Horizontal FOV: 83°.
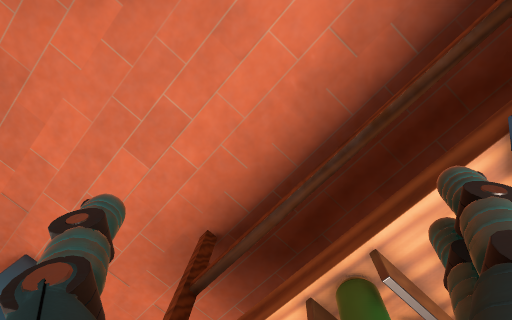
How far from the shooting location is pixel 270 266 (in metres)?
1.381

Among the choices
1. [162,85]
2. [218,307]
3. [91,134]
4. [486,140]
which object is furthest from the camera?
[218,307]

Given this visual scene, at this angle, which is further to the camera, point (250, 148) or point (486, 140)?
point (250, 148)

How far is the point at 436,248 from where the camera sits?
11.6cm

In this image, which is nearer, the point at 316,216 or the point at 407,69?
the point at 407,69

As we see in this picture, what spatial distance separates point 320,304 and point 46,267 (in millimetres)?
428

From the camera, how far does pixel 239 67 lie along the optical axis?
110.2cm

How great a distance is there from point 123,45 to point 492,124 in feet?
3.807

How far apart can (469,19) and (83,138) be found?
5.032 feet

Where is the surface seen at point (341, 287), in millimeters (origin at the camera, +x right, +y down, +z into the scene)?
(117, 175, 400)

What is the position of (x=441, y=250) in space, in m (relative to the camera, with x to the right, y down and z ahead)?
(0.071, 0.035, 0.112)

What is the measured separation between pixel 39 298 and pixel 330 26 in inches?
44.64

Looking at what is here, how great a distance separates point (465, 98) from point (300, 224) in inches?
31.54

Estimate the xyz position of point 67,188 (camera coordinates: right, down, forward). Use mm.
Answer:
(-859, 130, 1330)

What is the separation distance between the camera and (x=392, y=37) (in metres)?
1.029

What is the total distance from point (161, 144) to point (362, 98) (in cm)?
82.6

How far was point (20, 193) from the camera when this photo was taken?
1359 mm

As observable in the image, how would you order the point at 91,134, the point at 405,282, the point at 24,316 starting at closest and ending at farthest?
the point at 24,316 → the point at 405,282 → the point at 91,134

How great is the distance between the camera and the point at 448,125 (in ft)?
3.643

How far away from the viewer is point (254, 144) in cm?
119.4

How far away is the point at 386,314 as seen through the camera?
351 millimetres

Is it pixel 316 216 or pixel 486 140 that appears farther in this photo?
pixel 316 216

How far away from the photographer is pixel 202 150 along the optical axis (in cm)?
122.0
